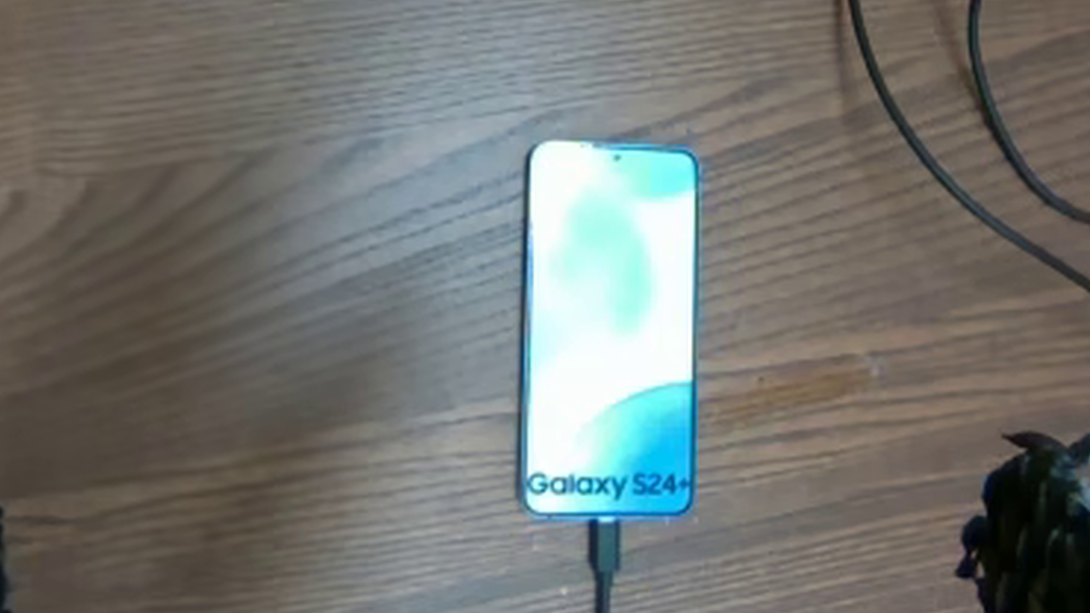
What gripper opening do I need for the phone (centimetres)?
7 cm

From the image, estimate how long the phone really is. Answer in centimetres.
16 cm

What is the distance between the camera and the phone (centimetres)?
41 cm

